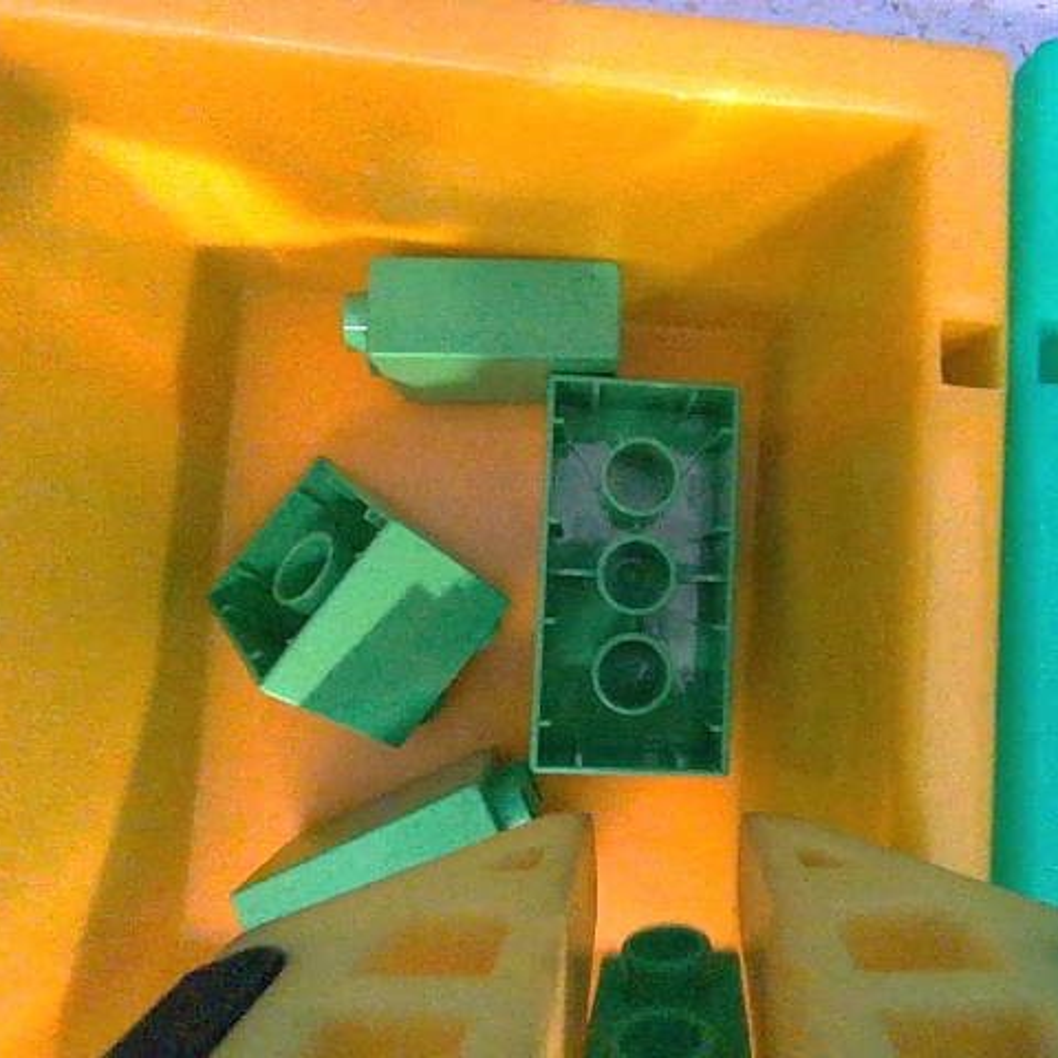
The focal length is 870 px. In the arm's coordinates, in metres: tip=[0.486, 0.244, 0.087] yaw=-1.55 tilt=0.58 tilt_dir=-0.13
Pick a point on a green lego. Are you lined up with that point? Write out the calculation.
Green lego: pixel (657, 1003)
Where the gripper would land: (643, 793)
Gap right in the image ≈ -0.002 m
Gap up in the image ≈ -0.010 m
Image right, in the arm's axes = (cos(yaw), sin(yaw)) = (cos(-1.55), sin(-1.55)) = (0.021, -1.000)
Image up, in the arm's axes = (-sin(yaw), cos(yaw)) = (1.000, 0.021)
Move = gap right × image right + gap up × image up = -0.002 × (0.021, -1.000) + (-0.010) × (1.000, 0.021) = (-0.010, 0.002) m
Target = tip + move = (0.486, 0.244) + (-0.010, 0.002) = (0.476, 0.246) m
Distance to move = √((-0.010)² + 0.002²) = 0.010 m
Lined up (within 0.02 m)? 0.010 < 0.02, so yes
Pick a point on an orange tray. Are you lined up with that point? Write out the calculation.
Orange tray: pixel (499, 56)
Where the gripper would land: (643, 793)
Gap right in the image ≈ -0.018 m
Gap up in the image ≈ 0.084 m
Image right, in the arm's axes = (cos(yaw), sin(yaw)) = (cos(-1.55), sin(-1.55)) = (0.021, -1.000)
Image up, in the arm's axes = (-sin(yaw), cos(yaw)) = (1.000, 0.021)
Move = gap right × image right + gap up × image up = -0.018 × (0.021, -1.000) + 0.084 × (1.000, 0.021) = (0.084, 0.020) m
Target = tip + move = (0.486, 0.244) + (0.084, 0.020) = (0.570, 0.264) m
Distance to move = √(0.084² + 0.020²) = 0.086 m
Lined up (within 0.02 m)? 0.086 ≥ 0.02, so no
